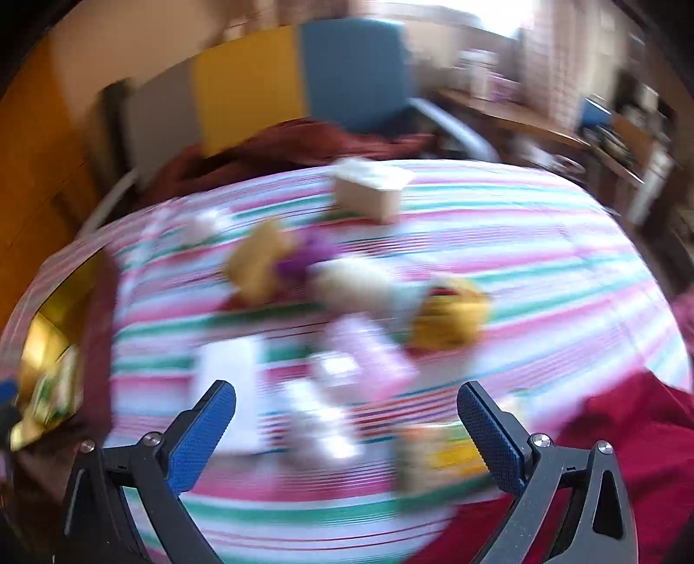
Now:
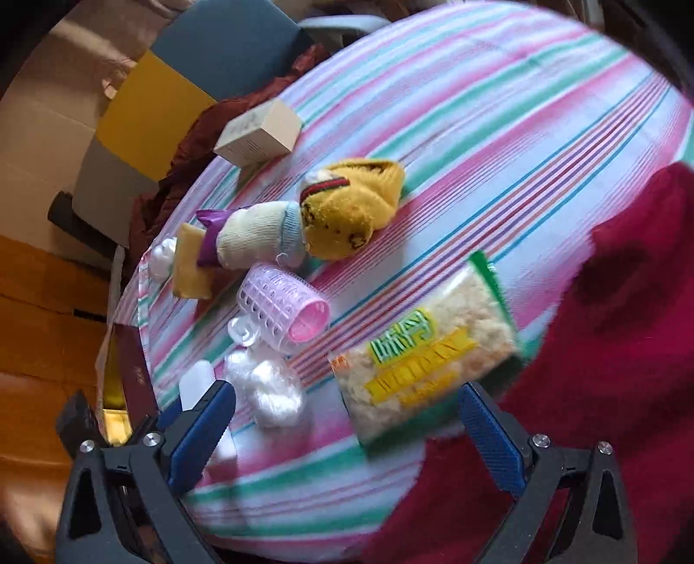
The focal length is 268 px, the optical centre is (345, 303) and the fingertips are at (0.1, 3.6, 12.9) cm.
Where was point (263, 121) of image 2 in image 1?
[383, 185]
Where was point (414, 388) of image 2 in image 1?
[467, 464]
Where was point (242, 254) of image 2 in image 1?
[342, 300]
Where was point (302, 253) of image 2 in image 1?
[400, 327]
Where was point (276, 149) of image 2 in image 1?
[376, 213]
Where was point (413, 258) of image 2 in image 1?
[477, 373]
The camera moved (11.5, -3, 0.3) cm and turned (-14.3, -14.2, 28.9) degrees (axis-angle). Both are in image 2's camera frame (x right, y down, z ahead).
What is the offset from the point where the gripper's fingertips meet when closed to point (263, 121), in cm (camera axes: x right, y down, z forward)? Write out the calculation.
Same point in image 1: (383, 185)
Lens distortion: too large to triangulate
Estimated depth ≈ 22.2 cm
Right of the camera ≈ -8.6 cm
Down from the camera ≈ -19.0 cm
From the fingertips = (right, down, depth) − fingertips = (-8.6, -19.0, 22.2) − (0.1, 3.6, 12.9) = (-8.7, -22.6, 9.3) cm
Would closing now pinch that exact spot? no
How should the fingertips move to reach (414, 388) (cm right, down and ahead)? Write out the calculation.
Same point in image 1: (467, 464)
Lens distortion: too large to triangulate
Estimated depth ≈ 12.3 cm
Right of the camera ≈ 3.4 cm
Down from the camera ≈ 4.1 cm
From the fingertips = (right, down, depth) − fingertips = (3.4, 4.1, 12.3) − (0.1, 3.6, 12.9) = (3.3, 0.5, -0.6) cm
Would closing now pinch that exact spot? maybe
